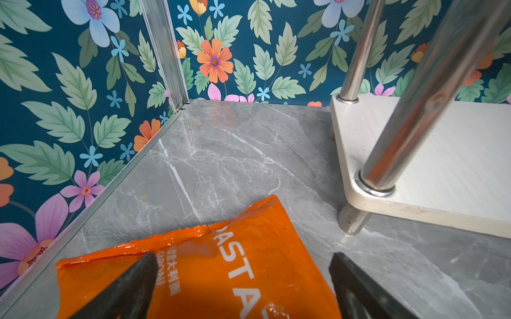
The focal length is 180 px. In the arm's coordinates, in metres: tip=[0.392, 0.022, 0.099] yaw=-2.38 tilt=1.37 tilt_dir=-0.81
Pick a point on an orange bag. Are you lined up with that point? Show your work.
Orange bag: pixel (221, 278)
Going straight down, the gripper lands at: (245, 286)
Error right in the picture ≈ -0.015 m
Error up in the picture ≈ 0.005 m
Picture right, in the arm's axes = (cos(yaw), sin(yaw)) = (cos(-2.38), sin(-2.38)) = (-0.724, -0.690)
Picture up, in the arm's axes = (-sin(yaw), cos(yaw)) = (0.690, -0.724)
Move = error right × picture right + error up × picture up = -0.015 × (-0.724, -0.690) + 0.005 × (0.690, -0.724) = (0.014, 0.007) m
Target = tip + move = (0.392, 0.022) + (0.014, 0.007) = (0.406, 0.029) m
Length of the move = √(0.014² + 0.007²) = 0.016 m
Lined up (within 0.02 m)? 0.016 < 0.02, so yes
